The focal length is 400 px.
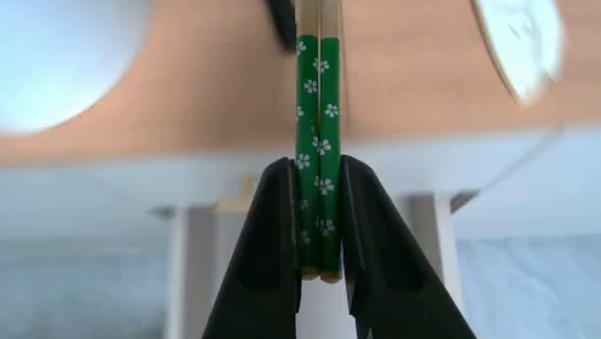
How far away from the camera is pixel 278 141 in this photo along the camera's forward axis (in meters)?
0.260

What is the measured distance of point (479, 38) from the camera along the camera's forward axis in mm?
263

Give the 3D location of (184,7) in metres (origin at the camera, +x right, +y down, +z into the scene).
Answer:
(-0.088, -0.122, 0.298)

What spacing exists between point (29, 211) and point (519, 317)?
985mm

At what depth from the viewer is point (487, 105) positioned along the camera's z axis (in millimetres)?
251

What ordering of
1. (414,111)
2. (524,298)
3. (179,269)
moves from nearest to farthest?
1. (414,111)
2. (179,269)
3. (524,298)

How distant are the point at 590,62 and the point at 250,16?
0.225m

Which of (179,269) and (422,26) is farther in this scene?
(179,269)

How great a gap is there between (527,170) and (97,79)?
37.5 centimetres

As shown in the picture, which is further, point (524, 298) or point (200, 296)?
point (524, 298)

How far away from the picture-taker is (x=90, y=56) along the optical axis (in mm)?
259

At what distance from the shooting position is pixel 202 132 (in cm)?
26.5

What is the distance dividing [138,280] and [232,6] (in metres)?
0.916

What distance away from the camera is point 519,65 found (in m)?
0.254

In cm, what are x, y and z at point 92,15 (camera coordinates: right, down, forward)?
(-13.4, -9.9, 25.0)

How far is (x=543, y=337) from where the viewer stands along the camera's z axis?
0.896 metres

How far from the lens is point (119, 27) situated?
274 millimetres

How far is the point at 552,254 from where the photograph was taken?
0.931 metres

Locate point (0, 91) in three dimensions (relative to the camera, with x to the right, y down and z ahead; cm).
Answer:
(-17.9, -4.7, 22.9)

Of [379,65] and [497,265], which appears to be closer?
[379,65]

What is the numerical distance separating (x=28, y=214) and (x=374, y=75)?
0.459 meters

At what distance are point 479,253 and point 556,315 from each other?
21.0 cm

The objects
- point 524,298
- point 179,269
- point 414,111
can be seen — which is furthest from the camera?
point 524,298
